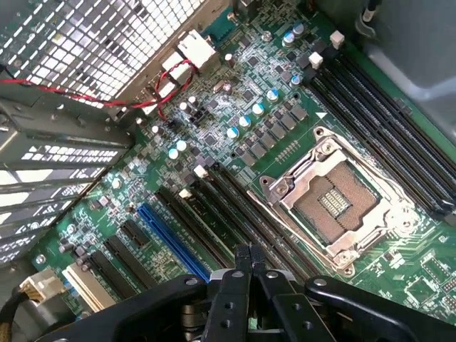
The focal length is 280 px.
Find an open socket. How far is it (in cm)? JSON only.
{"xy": [341, 206], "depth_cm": 21.3}
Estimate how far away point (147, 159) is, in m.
0.234
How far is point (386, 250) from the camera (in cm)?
21.0
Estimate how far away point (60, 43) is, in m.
0.130
